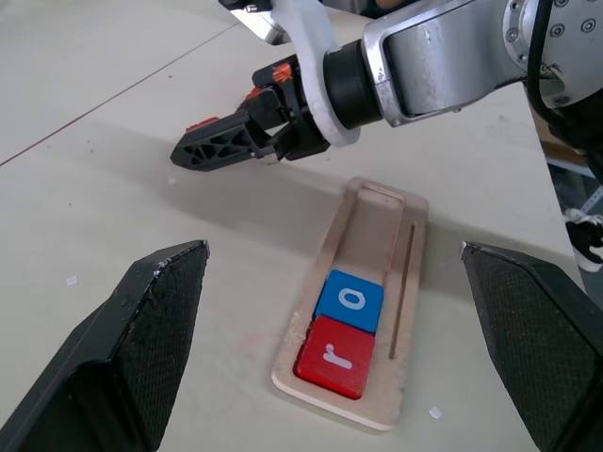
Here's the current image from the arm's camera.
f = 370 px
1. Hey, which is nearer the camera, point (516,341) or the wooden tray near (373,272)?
point (516,341)
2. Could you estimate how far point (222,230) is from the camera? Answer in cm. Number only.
22.3
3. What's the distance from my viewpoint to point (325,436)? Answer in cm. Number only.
15.5
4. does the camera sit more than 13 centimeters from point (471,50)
Yes
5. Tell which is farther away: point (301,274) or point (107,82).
point (107,82)
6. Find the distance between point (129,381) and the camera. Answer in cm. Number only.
6.1
